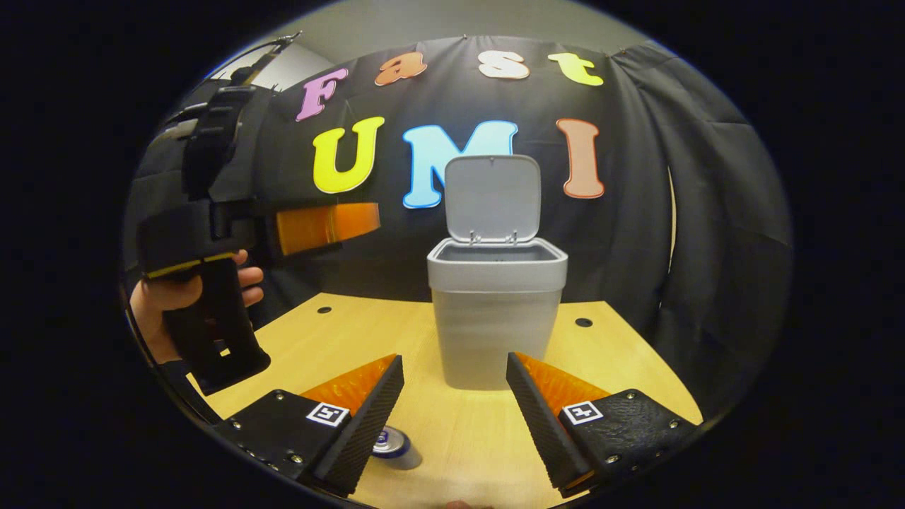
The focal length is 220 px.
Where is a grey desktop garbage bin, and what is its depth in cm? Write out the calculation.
Pixel: (495, 266)
Edges: (428, 272), (565, 272)
Apparent size = 565 - 428 = 137 px
Real size: about 17.3 cm
Depth = focal length * real size / apparent size = 220 * 17.3 / 137 = 27.8 cm
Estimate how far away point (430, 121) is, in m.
0.582
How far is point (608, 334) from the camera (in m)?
0.449
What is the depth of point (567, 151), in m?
0.547
